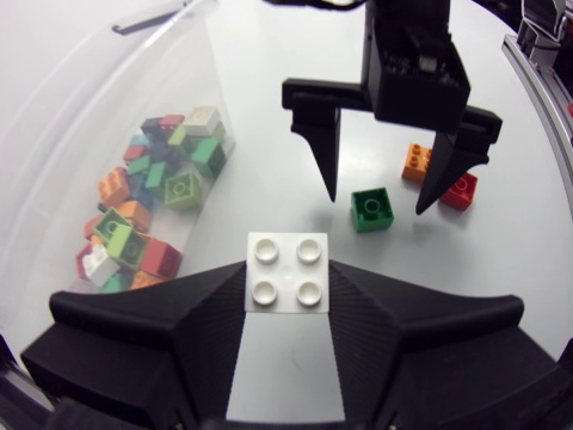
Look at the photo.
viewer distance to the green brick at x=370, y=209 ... 233 mm
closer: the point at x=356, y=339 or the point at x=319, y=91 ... the point at x=356, y=339
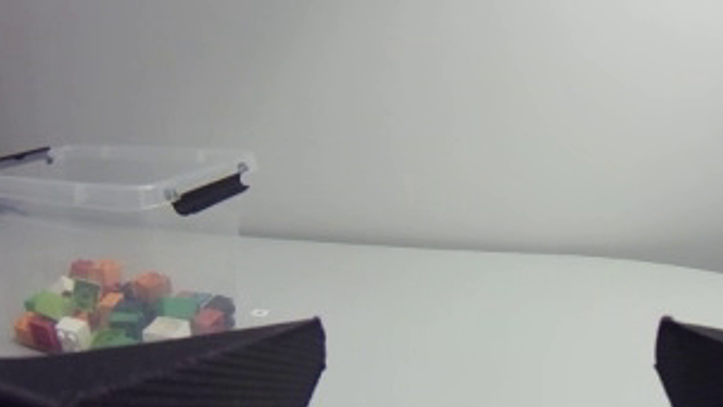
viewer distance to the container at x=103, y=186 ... 363 mm
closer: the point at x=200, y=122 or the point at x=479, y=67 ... the point at x=479, y=67
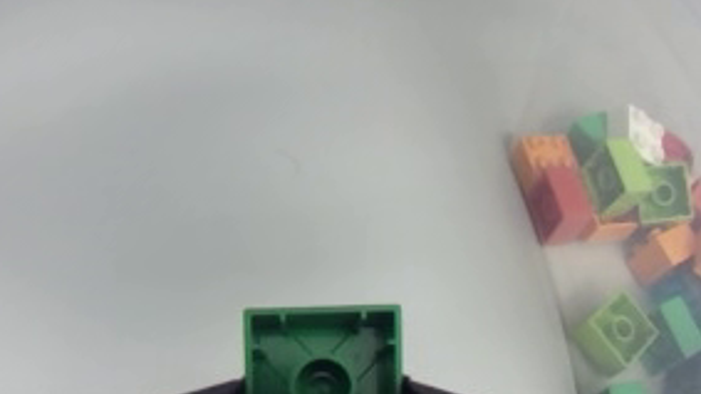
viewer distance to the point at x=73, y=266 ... 260 mm
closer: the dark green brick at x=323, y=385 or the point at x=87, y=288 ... the dark green brick at x=323, y=385
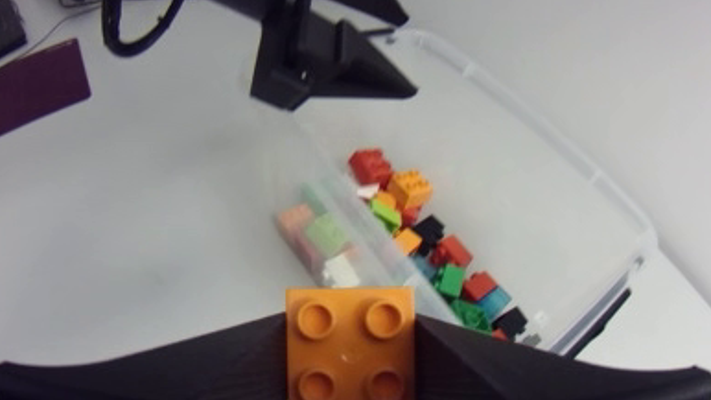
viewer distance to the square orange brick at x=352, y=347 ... 102 mm
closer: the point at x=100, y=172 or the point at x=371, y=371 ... the point at x=371, y=371
